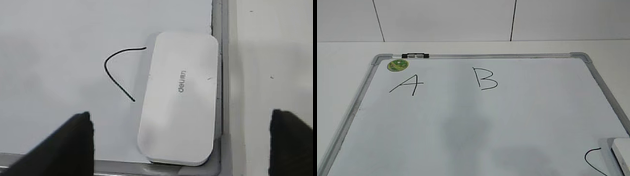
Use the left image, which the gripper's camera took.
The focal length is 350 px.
What's the minimum gripper opening that fits around the eraser at x=178, y=106? 6.0 cm
Along the viewing direction, how far away is the eraser at x=178, y=106? 29.6 cm
